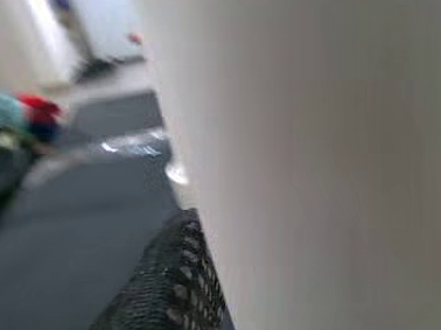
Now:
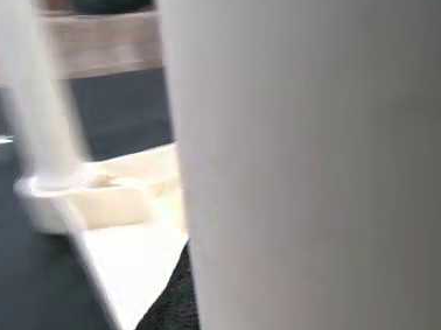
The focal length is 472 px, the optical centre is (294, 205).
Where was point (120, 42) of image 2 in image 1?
hidden
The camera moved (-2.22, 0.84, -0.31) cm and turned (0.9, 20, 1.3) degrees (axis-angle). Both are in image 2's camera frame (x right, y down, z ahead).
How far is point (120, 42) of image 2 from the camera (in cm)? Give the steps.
In image 1: hidden, so can't triangulate
Depth by eye ≈ 100.3 cm
